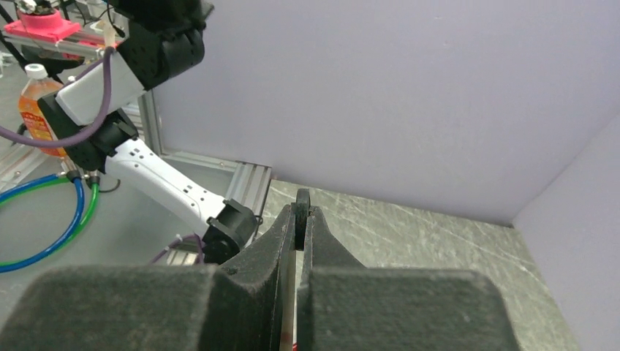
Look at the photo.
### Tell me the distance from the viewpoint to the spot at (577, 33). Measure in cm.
58 cm.

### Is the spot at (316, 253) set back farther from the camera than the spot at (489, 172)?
Nope.

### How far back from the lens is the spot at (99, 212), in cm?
65 cm.

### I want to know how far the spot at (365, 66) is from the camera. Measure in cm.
65 cm.

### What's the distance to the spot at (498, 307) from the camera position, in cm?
3 cm.

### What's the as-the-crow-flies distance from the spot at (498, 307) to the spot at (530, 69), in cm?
76 cm.

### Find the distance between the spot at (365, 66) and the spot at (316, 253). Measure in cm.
63 cm.

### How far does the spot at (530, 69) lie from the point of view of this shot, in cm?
63 cm.

